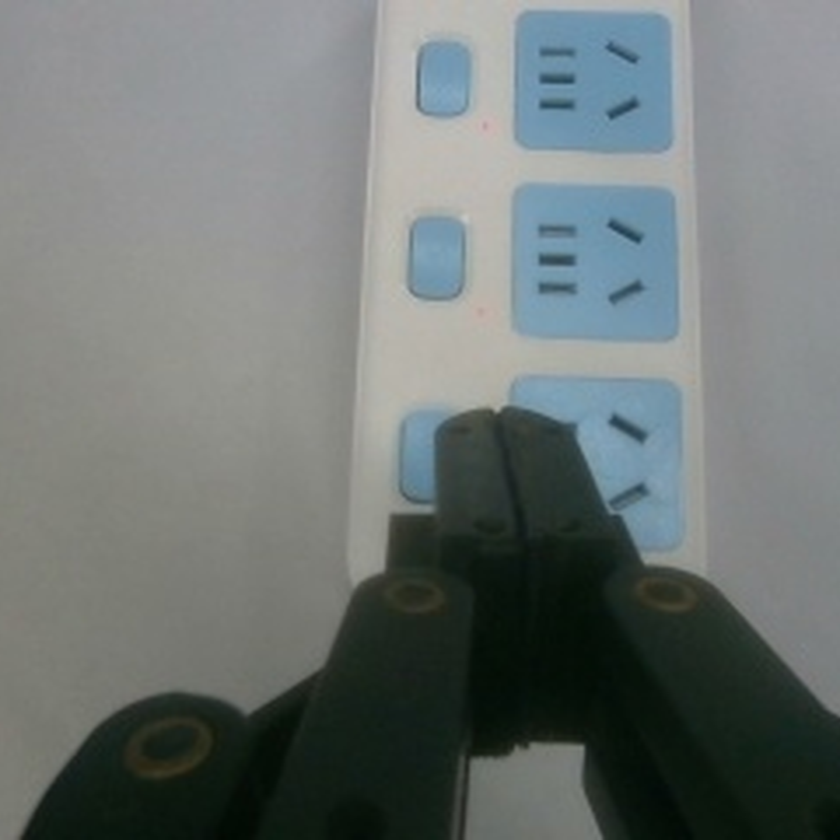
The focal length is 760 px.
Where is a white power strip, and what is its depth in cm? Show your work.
Location: (530, 236)
Opposite edges: (362, 290), (698, 290)
Size in the image = 698 - 362 = 336 px
Real size ≈ 7.0 cm
Depth = focal length · real size / size in the image = 760 · 7.0 / 336 = 15.8 cm
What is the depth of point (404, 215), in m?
0.164
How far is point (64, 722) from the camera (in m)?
0.173
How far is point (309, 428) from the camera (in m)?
0.184
